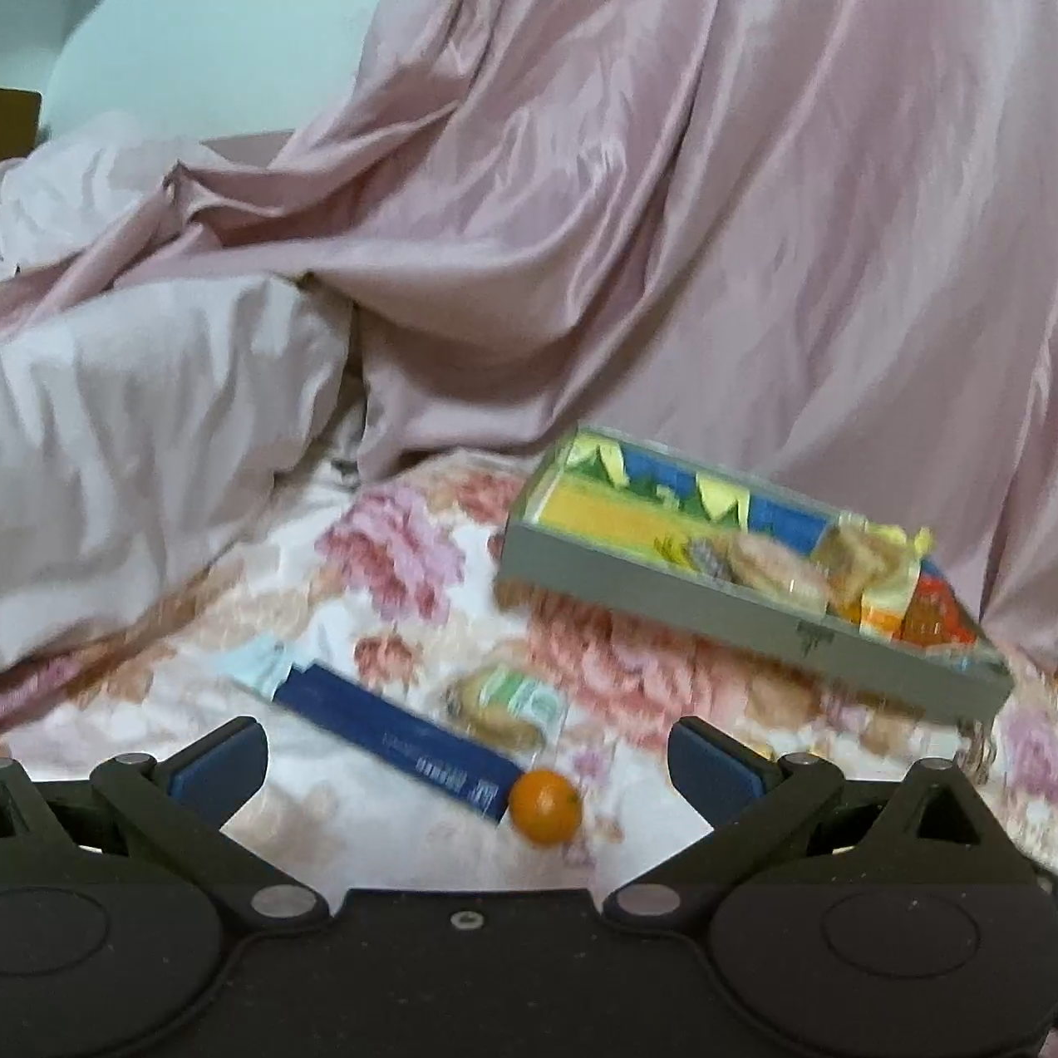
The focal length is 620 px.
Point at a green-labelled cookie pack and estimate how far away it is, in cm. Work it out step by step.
Pixel: (503, 707)
Edges: (456, 681), (557, 735)
Apparent size = sqrt((557 - 456)**2 + (735 - 681)**2) = 115 px
Physical size ~ 6.2 cm
Depth = focal length * physical size / apparent size = 620 * 6.2 / 115 = 33.4 cm
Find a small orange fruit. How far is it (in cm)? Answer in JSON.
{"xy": [546, 807], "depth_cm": 25.7}
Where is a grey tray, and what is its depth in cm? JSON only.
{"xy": [735, 612], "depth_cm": 30.8}
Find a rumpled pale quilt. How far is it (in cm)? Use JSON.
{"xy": [4, 416], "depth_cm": 21.1}
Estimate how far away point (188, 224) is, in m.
0.443
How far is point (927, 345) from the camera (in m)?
0.478
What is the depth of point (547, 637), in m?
0.384
